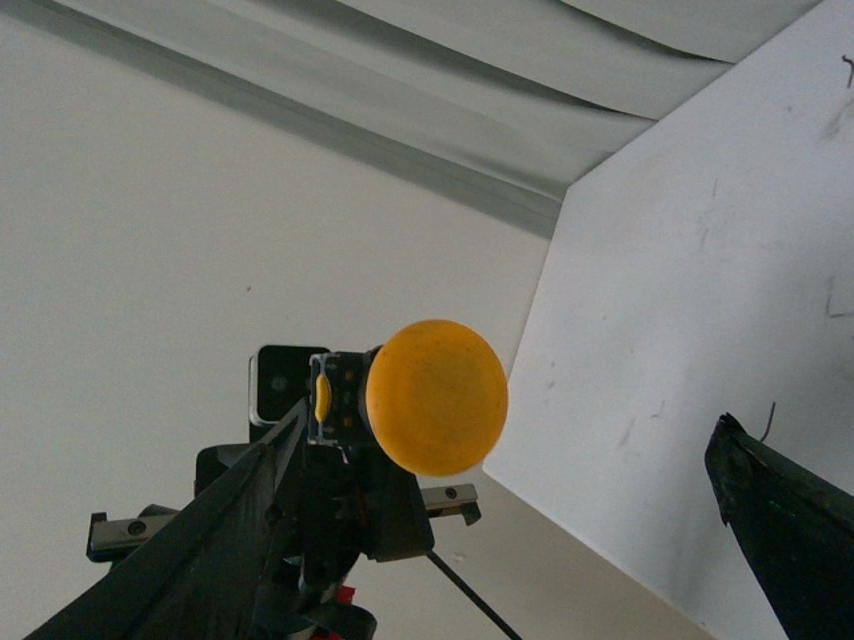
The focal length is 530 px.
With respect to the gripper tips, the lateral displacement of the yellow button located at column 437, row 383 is 0.6 cm to the left.
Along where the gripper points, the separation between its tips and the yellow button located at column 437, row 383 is 2.5 cm.
